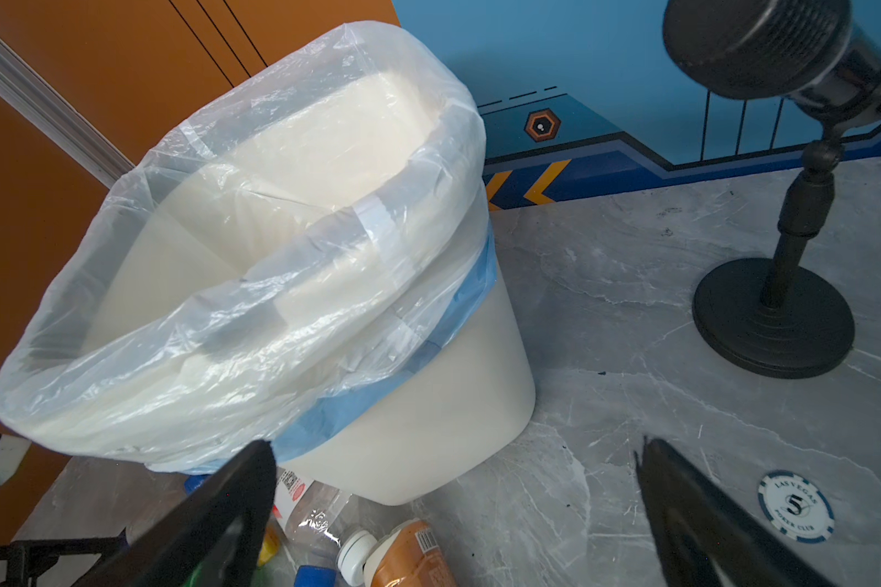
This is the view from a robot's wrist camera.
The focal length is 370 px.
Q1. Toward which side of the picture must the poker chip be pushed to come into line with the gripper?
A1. Left

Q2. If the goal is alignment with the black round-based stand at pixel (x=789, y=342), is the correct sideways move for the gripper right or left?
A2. Right

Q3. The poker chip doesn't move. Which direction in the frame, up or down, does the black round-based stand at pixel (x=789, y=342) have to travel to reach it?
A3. Down

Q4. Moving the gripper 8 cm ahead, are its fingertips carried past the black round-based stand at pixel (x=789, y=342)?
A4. No

